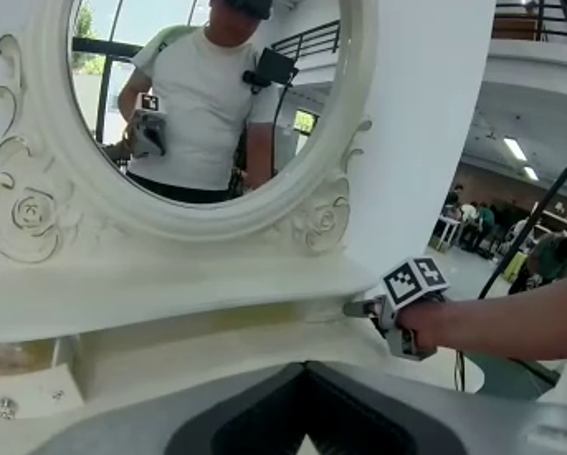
What distance is pixel [448, 73] from the camera at in inches?

24.5 inches

How far is pixel [129, 186] from where the picture was taken in inches?

13.1 inches

Kindly provide the distance between pixel [129, 186] and pixel [144, 399]. [inches]

11.5 inches

For pixel [389, 340] and pixel [346, 119], which is farther from the camera?

pixel [346, 119]

